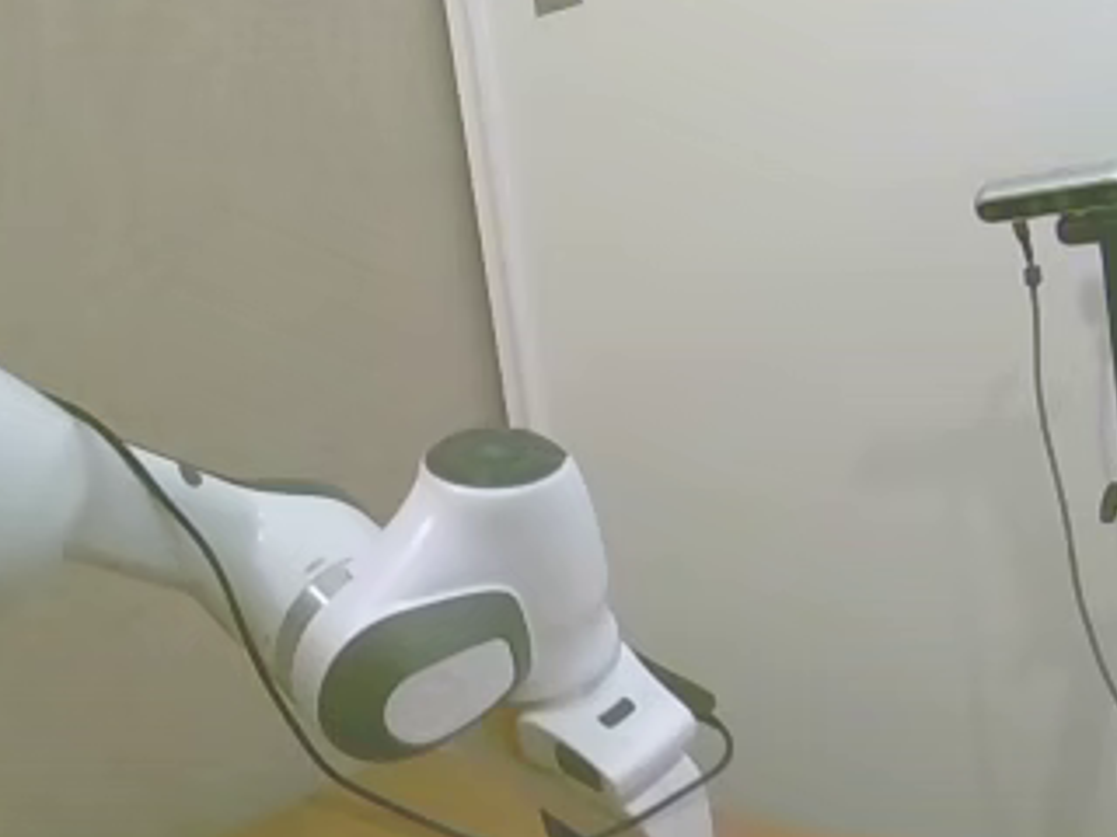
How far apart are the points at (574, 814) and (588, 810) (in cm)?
1.9
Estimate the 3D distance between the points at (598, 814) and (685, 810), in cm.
5.9
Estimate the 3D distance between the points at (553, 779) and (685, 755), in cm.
9.1
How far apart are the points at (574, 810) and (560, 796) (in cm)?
1.2
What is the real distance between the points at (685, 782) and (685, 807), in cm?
1.3
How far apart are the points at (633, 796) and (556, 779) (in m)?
0.079
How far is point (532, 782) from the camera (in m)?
0.812
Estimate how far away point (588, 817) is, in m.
0.780
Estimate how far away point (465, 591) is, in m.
0.649
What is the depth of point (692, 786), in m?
0.735
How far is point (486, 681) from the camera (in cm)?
65.9
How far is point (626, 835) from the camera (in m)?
0.755
